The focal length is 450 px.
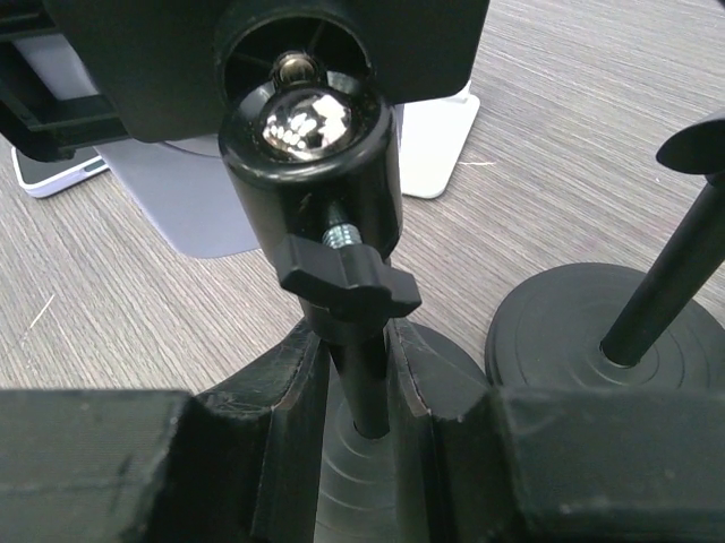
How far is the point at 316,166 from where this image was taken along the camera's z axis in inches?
2.54

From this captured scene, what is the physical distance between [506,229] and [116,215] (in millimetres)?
265

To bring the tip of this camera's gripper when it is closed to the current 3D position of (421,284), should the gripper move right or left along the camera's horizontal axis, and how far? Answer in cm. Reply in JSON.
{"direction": "right", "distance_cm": 3.5}

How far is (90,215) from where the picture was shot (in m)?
0.313

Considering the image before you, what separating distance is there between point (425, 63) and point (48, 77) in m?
0.071

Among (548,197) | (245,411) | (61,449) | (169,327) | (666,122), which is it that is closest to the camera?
(61,449)

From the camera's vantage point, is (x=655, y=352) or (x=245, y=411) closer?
(x=245, y=411)

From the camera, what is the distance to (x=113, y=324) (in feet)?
0.844

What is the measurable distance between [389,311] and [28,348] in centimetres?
26.9

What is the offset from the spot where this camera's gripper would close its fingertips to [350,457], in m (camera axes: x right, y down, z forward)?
(-0.003, 0.063, 0.041)

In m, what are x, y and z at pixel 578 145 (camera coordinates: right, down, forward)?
(0.147, -0.086, 0.302)

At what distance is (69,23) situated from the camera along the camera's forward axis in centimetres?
6.6

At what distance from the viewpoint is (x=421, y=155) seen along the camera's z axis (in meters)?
0.302

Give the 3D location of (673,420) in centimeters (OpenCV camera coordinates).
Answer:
(2.3, 1.1, 3.3)

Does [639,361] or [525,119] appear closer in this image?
[639,361]

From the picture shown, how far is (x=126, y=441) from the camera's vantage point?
0.105 feet

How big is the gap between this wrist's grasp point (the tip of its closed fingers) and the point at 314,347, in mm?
39

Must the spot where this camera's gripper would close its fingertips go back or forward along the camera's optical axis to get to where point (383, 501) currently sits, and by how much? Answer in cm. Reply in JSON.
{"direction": "forward", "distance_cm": 2.8}

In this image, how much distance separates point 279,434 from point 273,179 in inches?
1.54

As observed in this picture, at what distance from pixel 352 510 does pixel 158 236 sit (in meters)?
0.213

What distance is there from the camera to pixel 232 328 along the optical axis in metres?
0.247

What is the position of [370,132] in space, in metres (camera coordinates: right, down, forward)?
(0.001, -0.021, 0.067)

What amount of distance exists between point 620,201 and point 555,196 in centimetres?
3.8

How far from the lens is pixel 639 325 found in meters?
0.170

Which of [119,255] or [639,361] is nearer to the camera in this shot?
[639,361]

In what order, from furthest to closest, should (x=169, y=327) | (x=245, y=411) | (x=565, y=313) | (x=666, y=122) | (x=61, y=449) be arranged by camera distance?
1. (x=666, y=122)
2. (x=169, y=327)
3. (x=565, y=313)
4. (x=245, y=411)
5. (x=61, y=449)

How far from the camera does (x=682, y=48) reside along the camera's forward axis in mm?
354
